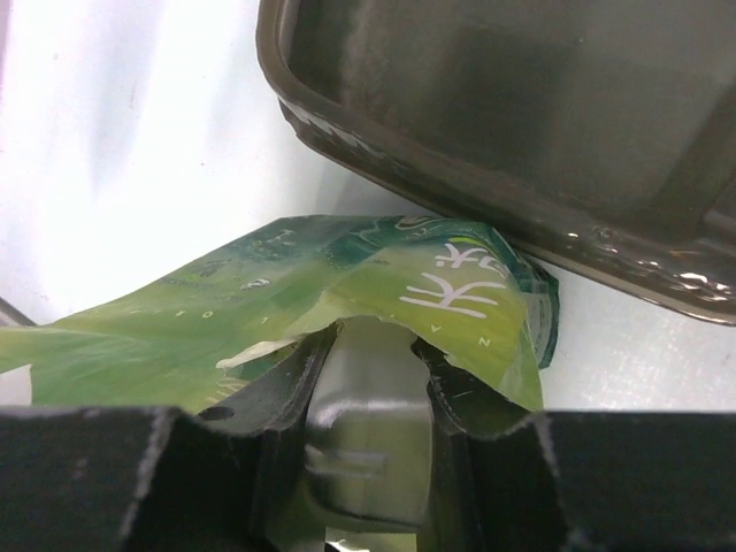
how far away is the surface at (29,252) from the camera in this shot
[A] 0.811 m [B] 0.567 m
B
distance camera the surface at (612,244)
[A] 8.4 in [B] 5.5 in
A
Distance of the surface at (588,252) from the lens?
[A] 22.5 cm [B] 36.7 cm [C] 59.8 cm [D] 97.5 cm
A
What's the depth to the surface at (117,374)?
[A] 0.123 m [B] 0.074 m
A
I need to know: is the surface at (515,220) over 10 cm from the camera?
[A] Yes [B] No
A
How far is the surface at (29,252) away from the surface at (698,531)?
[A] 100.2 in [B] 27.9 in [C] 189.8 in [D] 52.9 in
B
